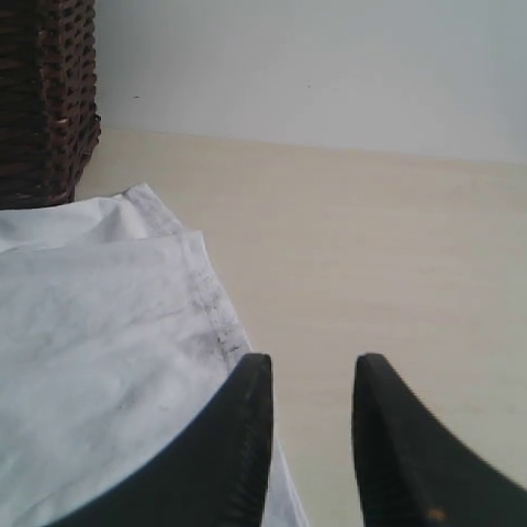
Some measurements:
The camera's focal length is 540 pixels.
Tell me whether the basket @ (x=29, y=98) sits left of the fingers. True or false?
True.

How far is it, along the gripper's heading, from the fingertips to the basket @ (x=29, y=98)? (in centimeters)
32.6 cm.

